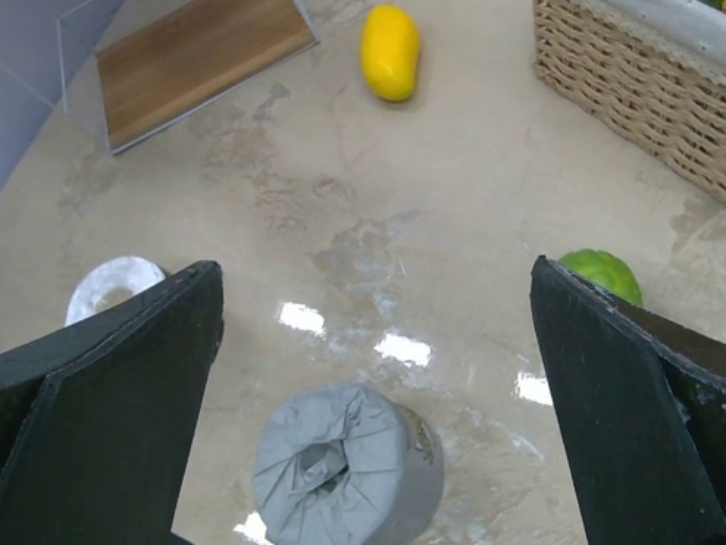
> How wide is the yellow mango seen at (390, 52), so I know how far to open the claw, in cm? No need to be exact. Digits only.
6
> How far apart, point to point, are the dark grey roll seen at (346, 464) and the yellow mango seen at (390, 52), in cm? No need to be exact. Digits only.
40
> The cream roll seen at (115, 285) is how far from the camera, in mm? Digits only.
493
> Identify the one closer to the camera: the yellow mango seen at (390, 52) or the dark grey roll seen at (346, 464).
dark grey roll
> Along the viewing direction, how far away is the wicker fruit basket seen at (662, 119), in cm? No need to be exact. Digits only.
47
